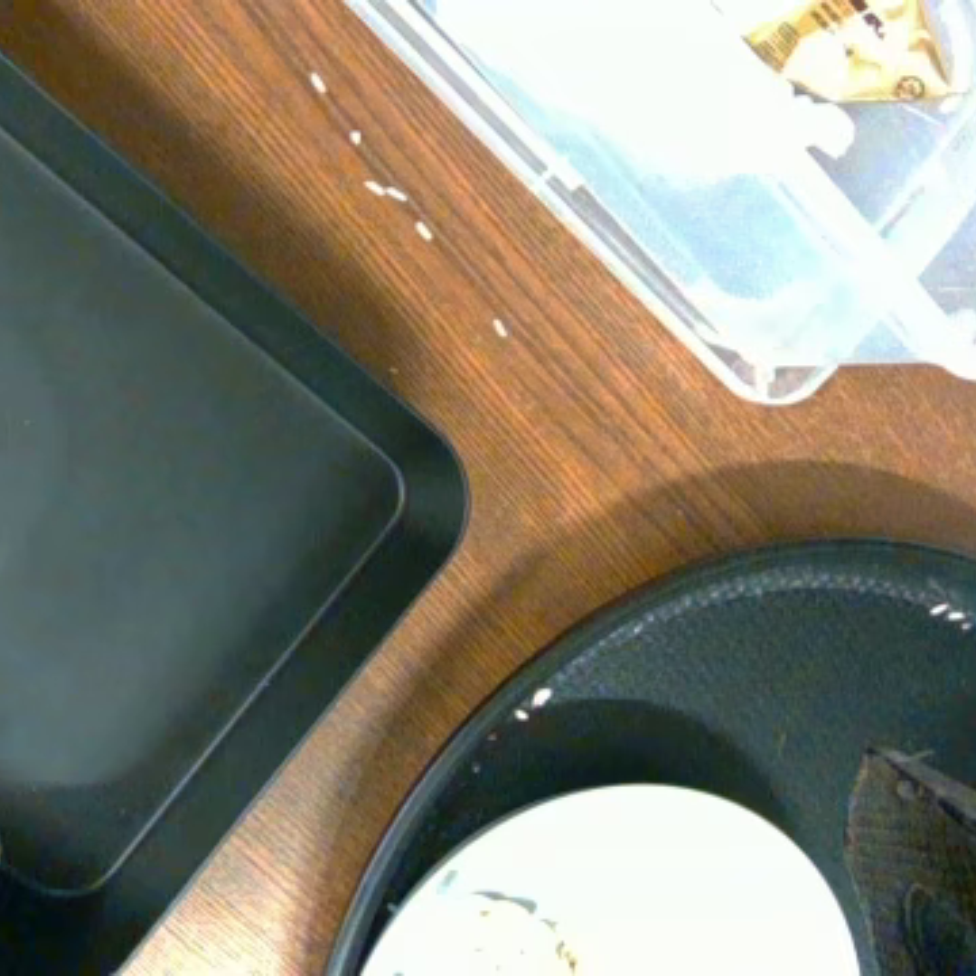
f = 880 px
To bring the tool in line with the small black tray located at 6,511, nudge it left.
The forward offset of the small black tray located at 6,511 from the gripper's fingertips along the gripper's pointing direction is six inches.
